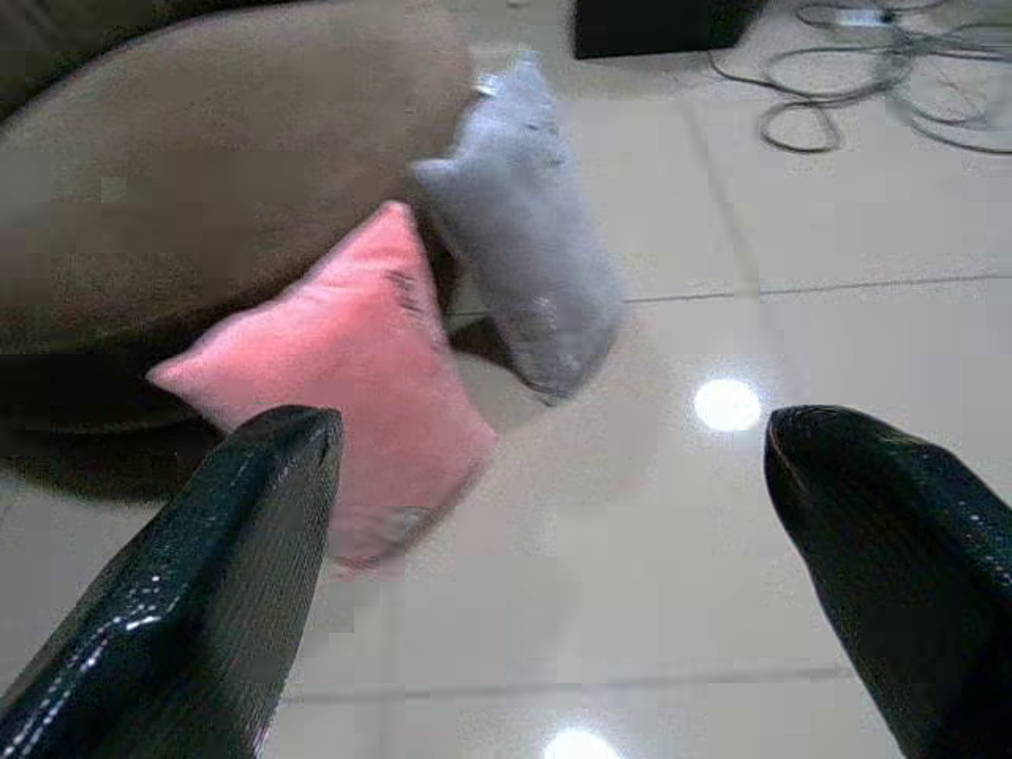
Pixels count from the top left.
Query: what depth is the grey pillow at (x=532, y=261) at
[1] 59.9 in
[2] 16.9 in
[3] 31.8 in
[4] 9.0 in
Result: 3
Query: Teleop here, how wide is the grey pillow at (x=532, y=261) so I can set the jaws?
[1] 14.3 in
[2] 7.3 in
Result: 2
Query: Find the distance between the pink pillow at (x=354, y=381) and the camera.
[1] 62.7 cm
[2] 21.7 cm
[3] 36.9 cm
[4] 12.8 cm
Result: 1
